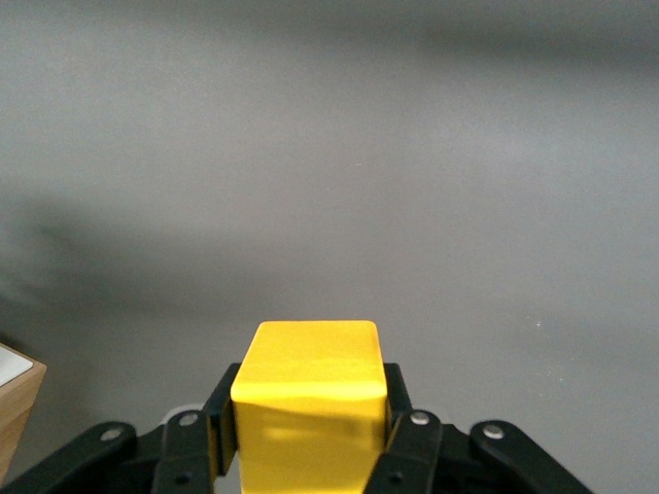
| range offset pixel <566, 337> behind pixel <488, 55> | 7 centimetres |
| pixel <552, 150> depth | 46 centimetres |
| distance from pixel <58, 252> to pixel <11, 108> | 19 centimetres |
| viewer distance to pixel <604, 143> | 46 centimetres |
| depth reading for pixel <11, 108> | 51 centimetres |
